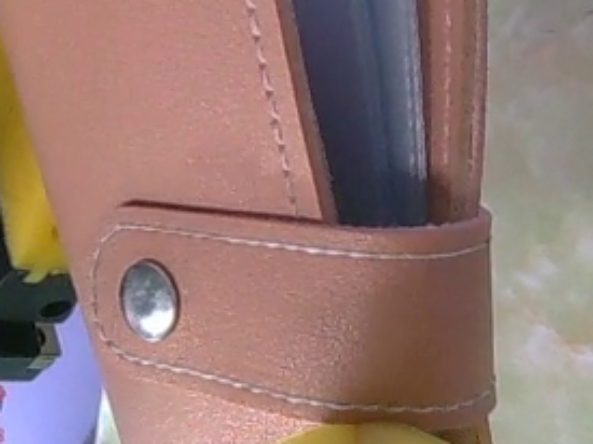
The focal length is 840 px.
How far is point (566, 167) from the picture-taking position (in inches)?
9.67

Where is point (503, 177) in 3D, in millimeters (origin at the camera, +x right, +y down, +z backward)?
(67, -14, -268)

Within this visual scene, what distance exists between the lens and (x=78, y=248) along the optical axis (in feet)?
0.39

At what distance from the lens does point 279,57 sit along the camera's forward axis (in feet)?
0.29

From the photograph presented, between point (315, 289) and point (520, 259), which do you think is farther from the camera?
point (520, 259)

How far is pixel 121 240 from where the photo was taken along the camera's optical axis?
109 millimetres

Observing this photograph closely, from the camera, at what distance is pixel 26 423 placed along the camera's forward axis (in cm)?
63.6

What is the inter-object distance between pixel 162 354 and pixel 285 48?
43mm

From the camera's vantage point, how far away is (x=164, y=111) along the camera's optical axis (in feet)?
0.33

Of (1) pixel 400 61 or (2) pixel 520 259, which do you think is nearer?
(1) pixel 400 61

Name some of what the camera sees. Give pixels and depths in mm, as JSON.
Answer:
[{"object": "brown card holder", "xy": [292, 134], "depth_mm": 89}]

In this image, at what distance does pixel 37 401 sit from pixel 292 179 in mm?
594

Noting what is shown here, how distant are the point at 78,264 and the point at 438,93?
0.06 m

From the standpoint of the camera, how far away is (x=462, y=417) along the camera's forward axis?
0.09 metres

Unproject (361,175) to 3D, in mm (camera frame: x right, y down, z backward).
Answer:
(7, -5, -95)

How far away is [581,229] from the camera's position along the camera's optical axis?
239mm

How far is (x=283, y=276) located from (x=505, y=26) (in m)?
0.20

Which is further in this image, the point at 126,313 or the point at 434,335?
the point at 126,313
